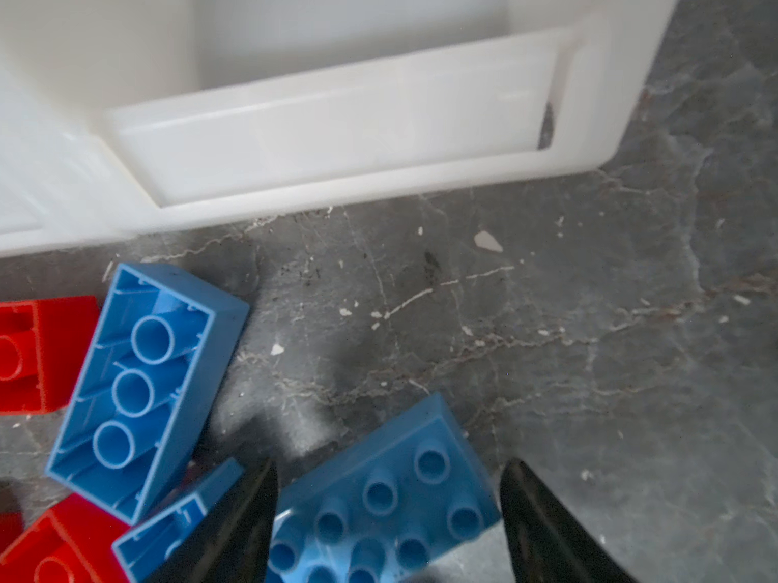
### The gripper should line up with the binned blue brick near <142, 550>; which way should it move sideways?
left

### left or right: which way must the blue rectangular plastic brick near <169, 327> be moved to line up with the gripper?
right

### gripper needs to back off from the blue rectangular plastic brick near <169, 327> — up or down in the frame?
down

